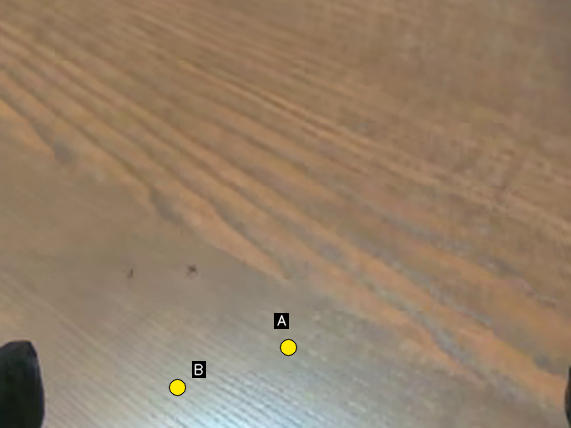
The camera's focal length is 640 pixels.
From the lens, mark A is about 33.2 centimetres away.
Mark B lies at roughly 34.6 centimetres from the camera.
